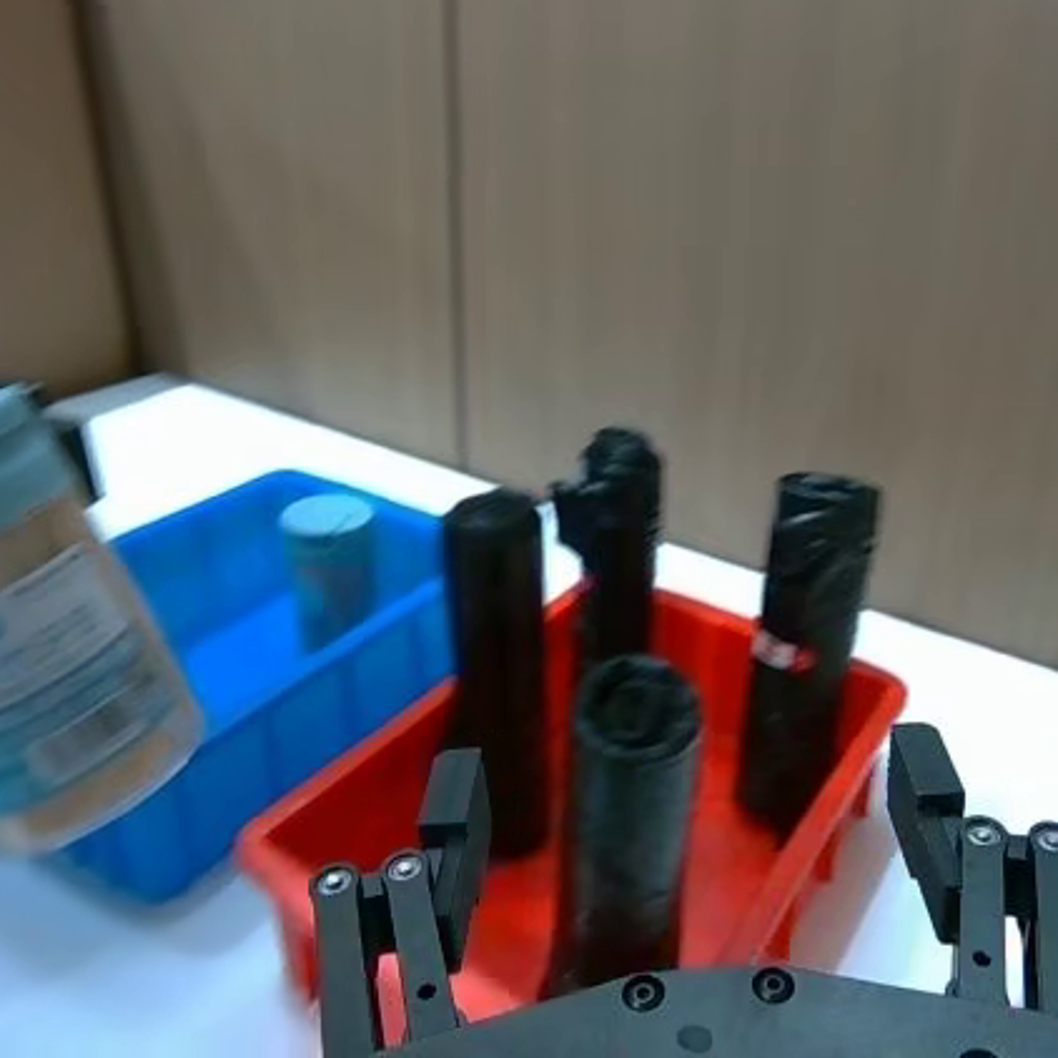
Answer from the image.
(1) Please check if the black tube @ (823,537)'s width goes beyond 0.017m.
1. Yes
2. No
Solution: 1
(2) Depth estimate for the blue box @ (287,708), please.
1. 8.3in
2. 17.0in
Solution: 2
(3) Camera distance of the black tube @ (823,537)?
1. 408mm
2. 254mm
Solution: 1
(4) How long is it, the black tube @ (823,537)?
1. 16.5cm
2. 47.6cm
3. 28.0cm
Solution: 1
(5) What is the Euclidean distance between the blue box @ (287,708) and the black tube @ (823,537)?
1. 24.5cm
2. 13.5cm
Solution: 1
